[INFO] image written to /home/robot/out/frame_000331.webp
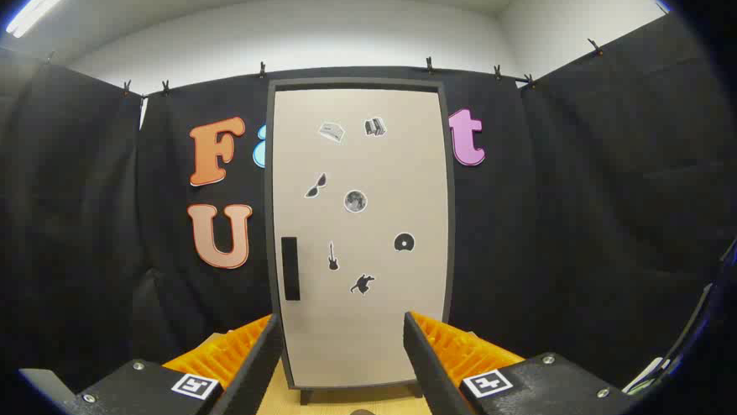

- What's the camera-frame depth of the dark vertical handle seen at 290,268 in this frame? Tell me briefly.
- Roughly 49.0 cm.
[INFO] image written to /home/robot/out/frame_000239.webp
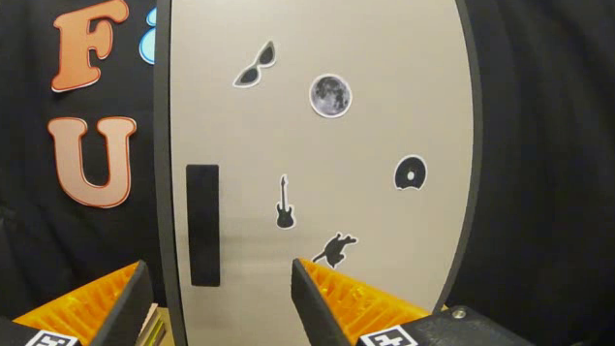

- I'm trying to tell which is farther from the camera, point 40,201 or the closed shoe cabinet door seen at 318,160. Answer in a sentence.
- Point 40,201 is further away.
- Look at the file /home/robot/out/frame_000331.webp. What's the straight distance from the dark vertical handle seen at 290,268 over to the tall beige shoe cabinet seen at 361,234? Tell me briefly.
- Somewhere around 15.2 cm.
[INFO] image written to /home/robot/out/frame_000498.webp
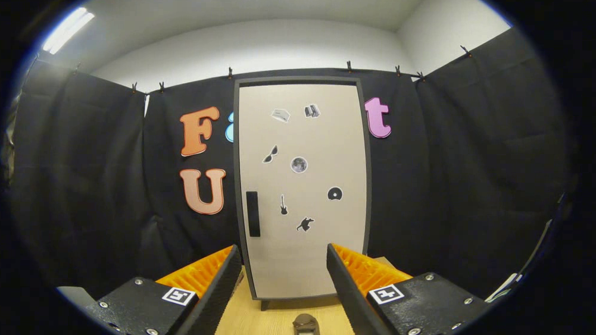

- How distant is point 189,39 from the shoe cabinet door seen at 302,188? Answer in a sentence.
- The distance is about 175.8 cm.
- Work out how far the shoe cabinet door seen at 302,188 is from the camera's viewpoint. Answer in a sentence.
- Its depth is about 50.3 cm.
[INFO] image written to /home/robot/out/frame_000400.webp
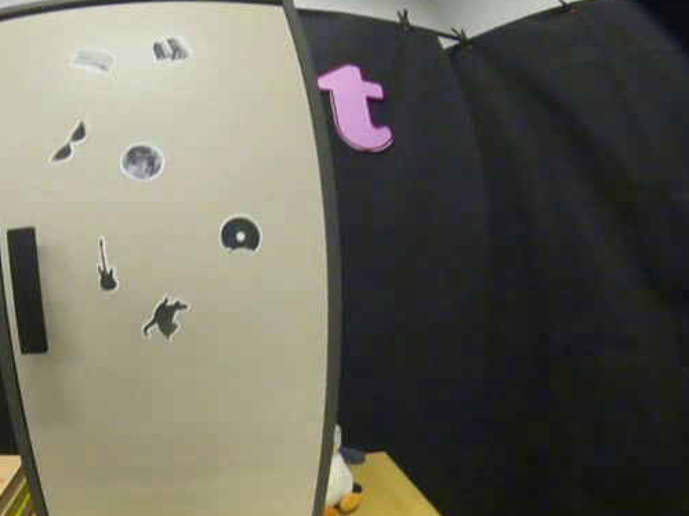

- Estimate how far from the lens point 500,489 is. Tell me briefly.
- Approximately 117.7 cm.
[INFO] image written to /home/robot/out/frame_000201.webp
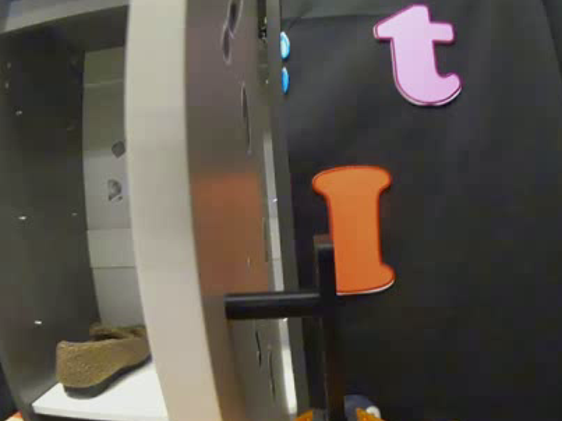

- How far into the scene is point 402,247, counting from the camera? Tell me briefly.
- Roughly 74.1 cm.
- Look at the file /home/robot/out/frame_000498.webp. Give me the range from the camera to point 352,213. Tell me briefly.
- 51.0 cm or so.
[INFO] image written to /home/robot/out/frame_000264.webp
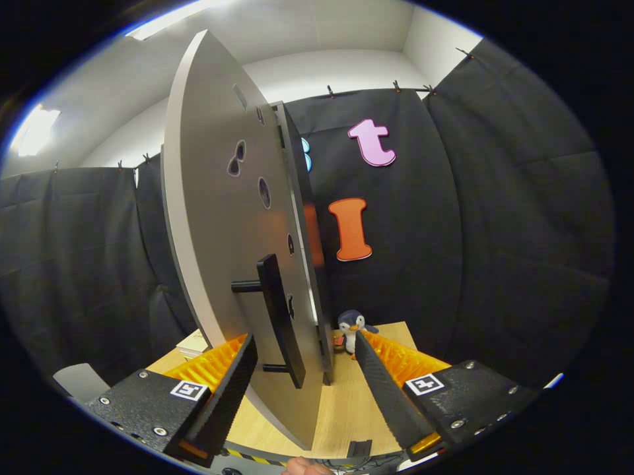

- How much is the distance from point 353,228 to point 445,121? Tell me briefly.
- Looks like 79.0 cm.
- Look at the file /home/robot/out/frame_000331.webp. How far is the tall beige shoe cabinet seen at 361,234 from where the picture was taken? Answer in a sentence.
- It's roughly 51.2 cm from the lens.
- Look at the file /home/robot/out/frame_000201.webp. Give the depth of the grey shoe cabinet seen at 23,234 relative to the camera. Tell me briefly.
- 31.0 cm, roughly.
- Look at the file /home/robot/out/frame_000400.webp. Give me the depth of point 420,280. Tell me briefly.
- 110.1 cm, roughly.
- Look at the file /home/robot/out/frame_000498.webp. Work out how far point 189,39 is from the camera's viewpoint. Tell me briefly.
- Looks like 113.7 cm.
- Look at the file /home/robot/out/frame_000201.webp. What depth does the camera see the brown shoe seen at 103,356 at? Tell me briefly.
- Roughly 31.0 cm from the viewpoint.
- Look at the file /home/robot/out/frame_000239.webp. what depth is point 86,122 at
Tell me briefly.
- About 70.6 cm from the camera.
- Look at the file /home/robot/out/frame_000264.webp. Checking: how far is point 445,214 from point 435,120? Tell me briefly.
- Roughly 54.2 cm.
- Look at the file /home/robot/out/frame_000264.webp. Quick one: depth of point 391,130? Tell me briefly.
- 83.6 cm, roughly.
